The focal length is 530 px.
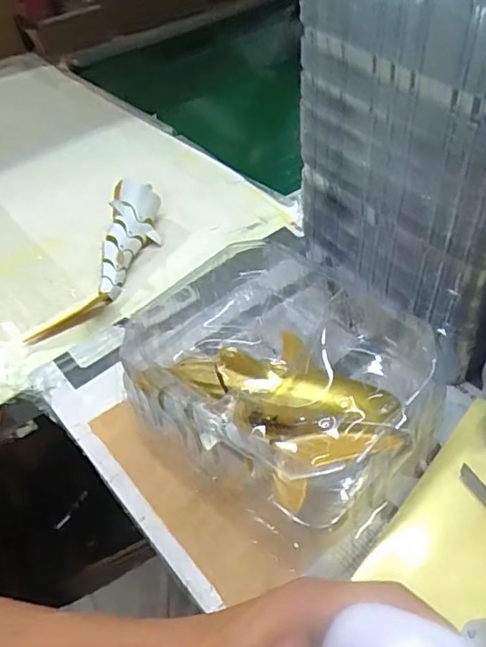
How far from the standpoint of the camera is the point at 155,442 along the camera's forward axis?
414 millimetres

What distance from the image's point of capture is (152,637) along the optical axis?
270 mm

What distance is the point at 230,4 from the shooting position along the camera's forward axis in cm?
108.3

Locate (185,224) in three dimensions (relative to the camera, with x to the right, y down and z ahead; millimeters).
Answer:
(-64, -111, 631)

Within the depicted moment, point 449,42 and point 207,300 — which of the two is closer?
point 449,42

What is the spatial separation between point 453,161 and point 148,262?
35.9cm

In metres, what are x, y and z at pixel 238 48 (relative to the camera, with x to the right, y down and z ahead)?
(-0.004, -0.515, 1.065)

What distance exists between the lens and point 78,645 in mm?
281

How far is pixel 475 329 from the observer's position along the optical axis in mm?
380

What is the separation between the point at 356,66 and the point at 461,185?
4.07 inches

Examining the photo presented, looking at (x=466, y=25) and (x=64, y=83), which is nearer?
(x=466, y=25)

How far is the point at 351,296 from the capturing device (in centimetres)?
46.3

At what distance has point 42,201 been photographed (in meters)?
0.748

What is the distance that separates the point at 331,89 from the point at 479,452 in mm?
283

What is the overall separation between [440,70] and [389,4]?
0.051m

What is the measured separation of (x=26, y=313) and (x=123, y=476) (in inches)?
8.76

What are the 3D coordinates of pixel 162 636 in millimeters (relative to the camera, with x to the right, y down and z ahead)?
(-42, 164, 268)

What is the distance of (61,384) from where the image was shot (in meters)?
0.479

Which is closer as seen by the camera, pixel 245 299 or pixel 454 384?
pixel 454 384

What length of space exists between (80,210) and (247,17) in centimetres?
63.8

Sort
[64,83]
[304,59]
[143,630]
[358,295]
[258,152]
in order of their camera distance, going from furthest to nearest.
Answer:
1. [258,152]
2. [64,83]
3. [358,295]
4. [304,59]
5. [143,630]

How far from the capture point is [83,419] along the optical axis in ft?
1.480

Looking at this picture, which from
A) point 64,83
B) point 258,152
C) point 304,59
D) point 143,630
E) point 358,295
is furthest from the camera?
point 258,152
